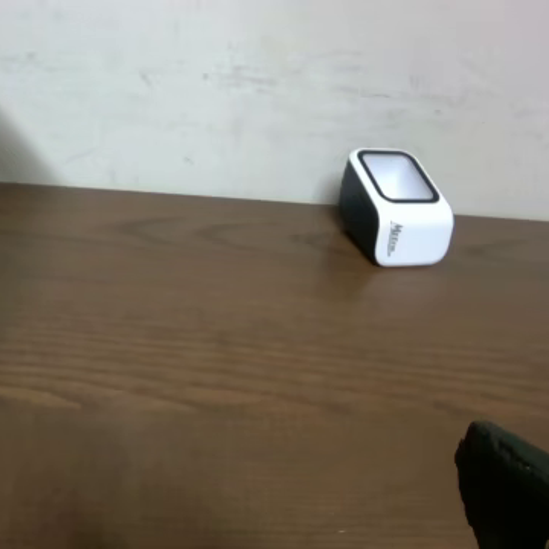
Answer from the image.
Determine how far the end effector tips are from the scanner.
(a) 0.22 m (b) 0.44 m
b
